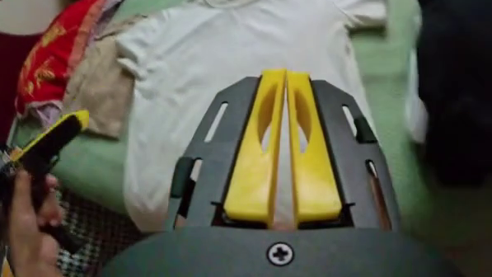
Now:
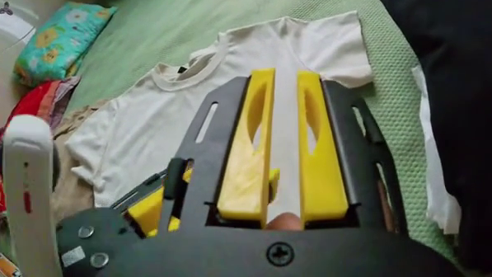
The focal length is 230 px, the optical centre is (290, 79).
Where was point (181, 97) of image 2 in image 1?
[228, 14]
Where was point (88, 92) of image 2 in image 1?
[137, 5]
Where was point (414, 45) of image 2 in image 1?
[419, 0]
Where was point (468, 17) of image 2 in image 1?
out of view
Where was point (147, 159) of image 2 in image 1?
[191, 57]
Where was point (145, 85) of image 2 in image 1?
[195, 1]
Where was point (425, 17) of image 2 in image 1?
out of view
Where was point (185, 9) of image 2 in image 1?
out of view
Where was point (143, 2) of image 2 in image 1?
out of view
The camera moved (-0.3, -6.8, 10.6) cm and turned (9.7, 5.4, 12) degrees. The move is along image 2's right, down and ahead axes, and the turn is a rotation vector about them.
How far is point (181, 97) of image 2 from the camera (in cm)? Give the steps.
Same point in image 1: (228, 14)
Lens distortion: too large to triangulate
Estimated depth ≈ 45.5 cm
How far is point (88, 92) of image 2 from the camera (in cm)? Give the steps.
Same point in image 1: (137, 5)
Lens distortion: too large to triangulate
Estimated depth ≈ 62.8 cm
